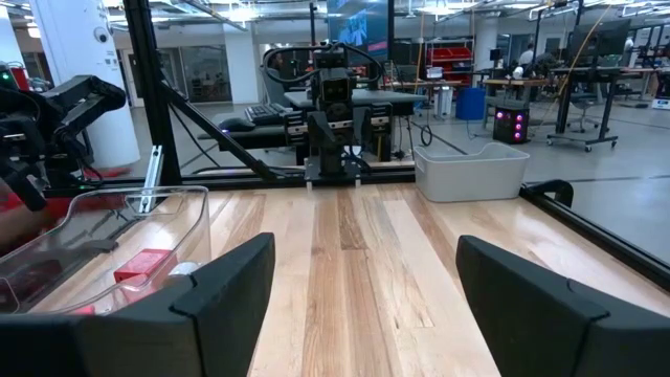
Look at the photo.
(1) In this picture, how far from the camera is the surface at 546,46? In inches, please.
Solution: It's 176.5 inches away.
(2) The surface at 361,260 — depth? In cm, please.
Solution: Roughly 46.4 centimeters.
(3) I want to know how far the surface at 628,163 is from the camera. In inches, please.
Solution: 149.5 inches from the camera.
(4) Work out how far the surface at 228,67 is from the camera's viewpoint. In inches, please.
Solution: 173.8 inches, roughly.
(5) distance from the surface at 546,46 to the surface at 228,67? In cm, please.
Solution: Looks like 422.6 centimeters.
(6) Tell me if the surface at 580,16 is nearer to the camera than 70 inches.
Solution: no
